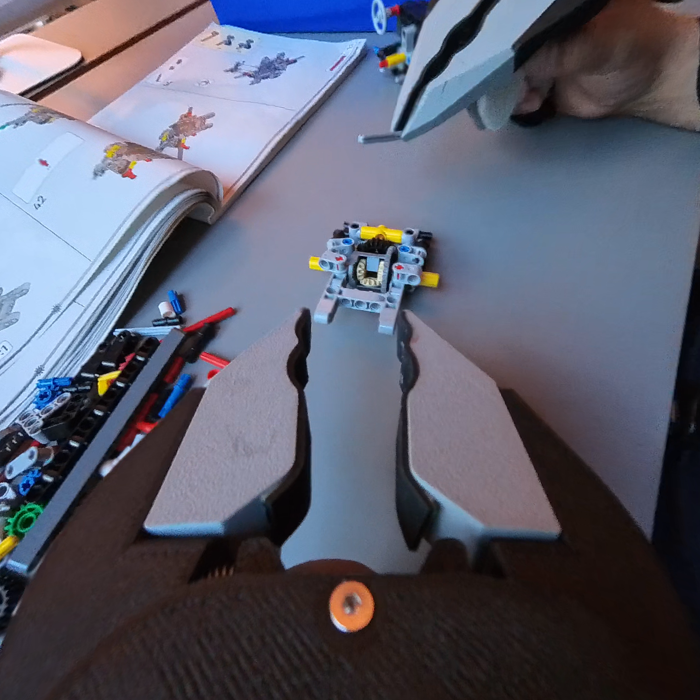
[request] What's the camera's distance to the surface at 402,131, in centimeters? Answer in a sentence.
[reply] The surface at 402,131 is at a depth of 21.1 cm.
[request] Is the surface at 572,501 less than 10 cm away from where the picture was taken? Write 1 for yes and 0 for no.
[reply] 1
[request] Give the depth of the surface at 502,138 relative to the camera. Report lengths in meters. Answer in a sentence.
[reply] From the viewpoint of this photo, the surface at 502,138 is 0.282 m away.
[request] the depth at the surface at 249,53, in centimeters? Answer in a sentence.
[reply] Looking through the camera, the surface at 249,53 is about 38.6 cm away.
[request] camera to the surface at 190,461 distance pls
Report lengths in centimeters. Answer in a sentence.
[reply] The estimated depth of the surface at 190,461 from the camera is 7.5 cm.
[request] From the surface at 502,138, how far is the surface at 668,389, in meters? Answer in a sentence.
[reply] The distance of the surface at 502,138 from the surface at 668,389 is about 0.214 m.
